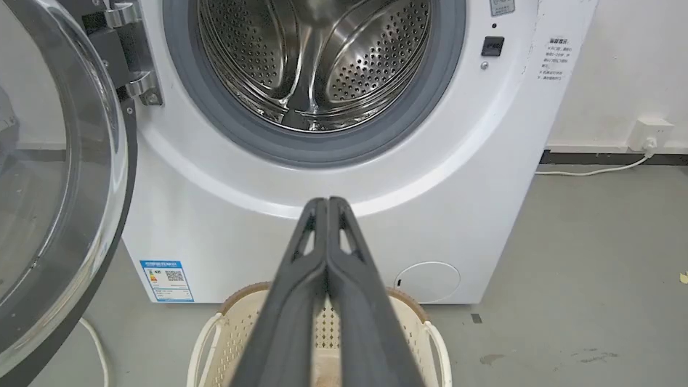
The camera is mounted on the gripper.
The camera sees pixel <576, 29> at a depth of 0.38 metres.
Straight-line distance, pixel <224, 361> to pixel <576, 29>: 0.60 metres.
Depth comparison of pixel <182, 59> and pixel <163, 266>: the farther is pixel <163, 266>.
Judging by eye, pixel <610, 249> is 0.83 metres from the camera.
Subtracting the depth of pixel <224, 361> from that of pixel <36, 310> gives -0.23 metres.
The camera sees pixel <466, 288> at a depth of 0.63 metres.
